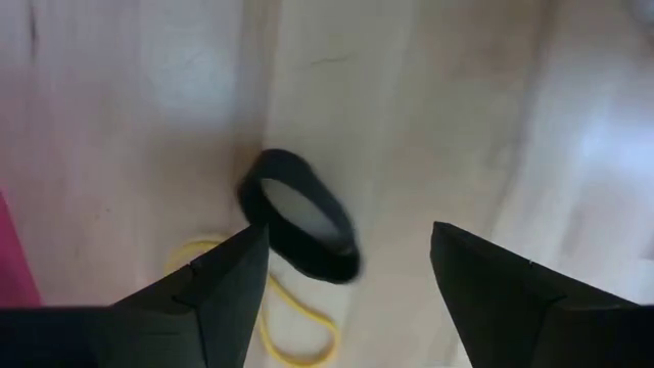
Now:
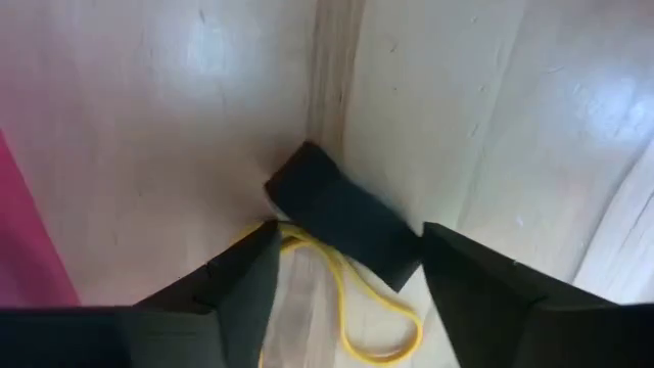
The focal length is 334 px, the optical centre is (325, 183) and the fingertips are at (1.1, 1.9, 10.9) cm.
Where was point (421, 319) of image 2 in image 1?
[338, 328]
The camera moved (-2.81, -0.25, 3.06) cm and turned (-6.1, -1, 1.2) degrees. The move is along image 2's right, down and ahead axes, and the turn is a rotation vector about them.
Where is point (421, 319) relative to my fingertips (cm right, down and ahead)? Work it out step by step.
Match in image 1: (338, 328)
Lens distortion: small
Corrected for the turn = (338, 328) rotated by (6.1, 1, -1.2) degrees = (346, 287)
Disparity in x = 346 − 421 = -75 px
Pixels from centre = 346 − 325 = 21 px
Depth = (focal length × move right − pixels from centre × move ahead) / disparity = (334 × (-2.81) − 21 × 3.06) / (-75) = (-938.54 − 64.26) / (-75) = -1002.8 / (-75) = 13.4 cm
Right of the camera = (x − centre x) × depth / focal length = (421 − 325) × 13.4 / 334 = 3.9 cm
Down from the camera = (y − centre y) × depth / focal length = (319 − 183) × 13.4 / 334 = 5.5 cm
Offset = (right, down, depth) − fingertips = (3.9, 5.5, 13.4) − (1.1, 1.9, 10.9) = (2.8, 3.6, 2.5) cm
Between the fingers? no
